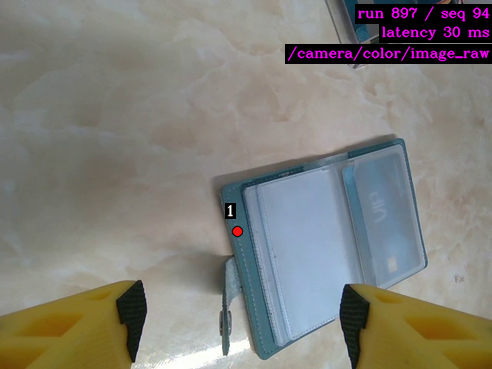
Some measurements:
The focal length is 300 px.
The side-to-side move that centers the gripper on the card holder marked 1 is 0.3 centimetres left.
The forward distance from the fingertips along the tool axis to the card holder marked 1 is 6.9 centimetres.
